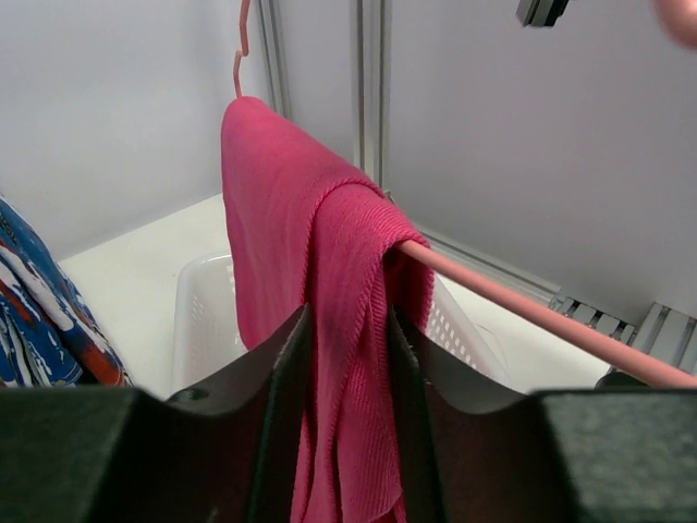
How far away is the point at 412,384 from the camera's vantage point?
0.088m

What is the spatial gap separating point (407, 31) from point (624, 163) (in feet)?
1.131

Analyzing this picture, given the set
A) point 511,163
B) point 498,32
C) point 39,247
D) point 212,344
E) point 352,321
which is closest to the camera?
point 352,321

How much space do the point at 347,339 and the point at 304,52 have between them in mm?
763

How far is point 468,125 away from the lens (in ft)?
2.021

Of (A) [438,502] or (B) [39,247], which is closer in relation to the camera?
(A) [438,502]

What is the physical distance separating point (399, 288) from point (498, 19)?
1.698 feet

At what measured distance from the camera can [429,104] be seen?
2.109 feet

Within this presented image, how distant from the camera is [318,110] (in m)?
0.816

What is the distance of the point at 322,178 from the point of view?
16.2 centimetres

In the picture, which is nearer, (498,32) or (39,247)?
(39,247)

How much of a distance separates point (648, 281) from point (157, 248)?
717mm

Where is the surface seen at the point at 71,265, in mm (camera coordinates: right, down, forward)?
(-439, 1, 659)

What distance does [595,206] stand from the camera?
548 millimetres

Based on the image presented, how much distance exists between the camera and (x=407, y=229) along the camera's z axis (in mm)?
129

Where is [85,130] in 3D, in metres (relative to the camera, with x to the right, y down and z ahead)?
(-0.406, -0.205, 0.641)

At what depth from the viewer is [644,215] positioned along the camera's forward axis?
0.513 meters

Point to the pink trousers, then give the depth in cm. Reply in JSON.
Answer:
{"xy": [316, 272], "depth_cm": 15.0}
